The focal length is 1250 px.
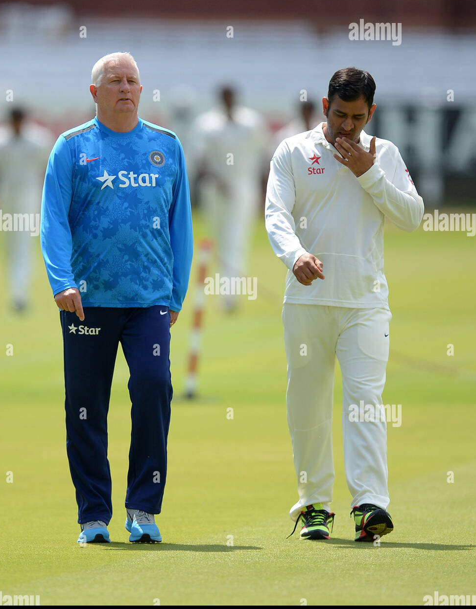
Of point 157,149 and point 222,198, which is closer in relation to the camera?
point 157,149

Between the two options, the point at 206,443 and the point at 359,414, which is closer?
the point at 359,414

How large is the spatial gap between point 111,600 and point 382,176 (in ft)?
8.47

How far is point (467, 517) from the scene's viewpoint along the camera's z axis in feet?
22.8

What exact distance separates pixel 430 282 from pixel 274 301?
362 centimetres

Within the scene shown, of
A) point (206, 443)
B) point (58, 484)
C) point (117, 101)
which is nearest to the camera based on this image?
point (117, 101)

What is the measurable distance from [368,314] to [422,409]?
5.48 m

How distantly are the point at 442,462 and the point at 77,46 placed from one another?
36175 mm

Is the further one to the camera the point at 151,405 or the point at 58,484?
the point at 58,484

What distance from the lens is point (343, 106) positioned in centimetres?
620

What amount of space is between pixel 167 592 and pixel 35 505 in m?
2.59

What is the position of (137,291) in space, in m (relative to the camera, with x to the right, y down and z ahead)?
(-0.50, -0.06, 6.15)

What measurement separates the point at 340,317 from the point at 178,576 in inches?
67.9

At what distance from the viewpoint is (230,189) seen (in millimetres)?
18710

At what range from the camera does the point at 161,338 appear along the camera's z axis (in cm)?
618

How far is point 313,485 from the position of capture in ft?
21.2

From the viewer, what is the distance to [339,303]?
635 centimetres

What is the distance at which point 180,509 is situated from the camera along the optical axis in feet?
23.9

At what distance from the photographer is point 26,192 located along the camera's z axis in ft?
62.9

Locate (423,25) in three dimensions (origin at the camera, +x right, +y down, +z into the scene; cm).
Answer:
(706, -1062, 4746)

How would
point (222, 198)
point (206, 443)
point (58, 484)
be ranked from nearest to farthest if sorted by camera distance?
point (58, 484), point (206, 443), point (222, 198)

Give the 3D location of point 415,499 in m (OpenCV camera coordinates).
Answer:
(1.08, 1.19, 7.60)

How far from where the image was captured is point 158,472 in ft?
20.3
